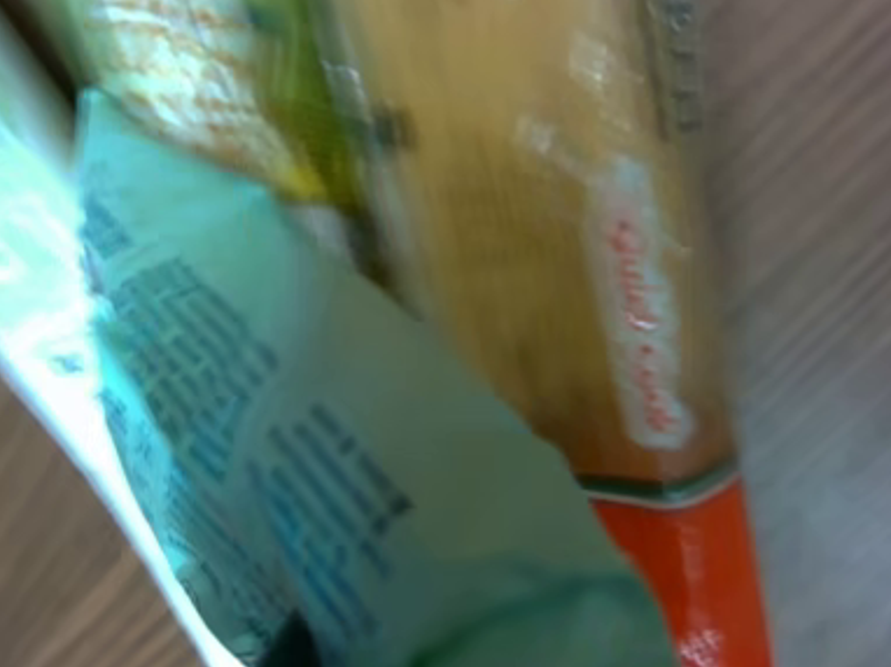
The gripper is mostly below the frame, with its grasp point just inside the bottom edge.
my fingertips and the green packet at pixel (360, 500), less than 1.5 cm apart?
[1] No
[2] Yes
1
